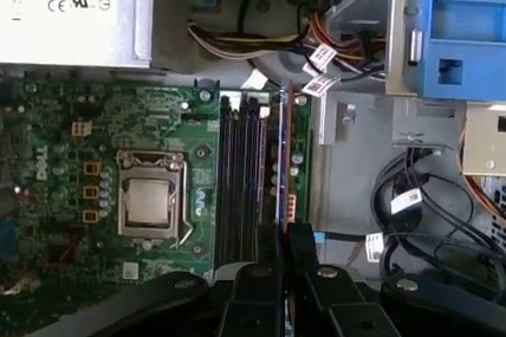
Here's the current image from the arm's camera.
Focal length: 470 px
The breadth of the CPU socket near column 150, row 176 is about 5.1 cm.
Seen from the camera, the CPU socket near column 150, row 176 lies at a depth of 35.4 cm.
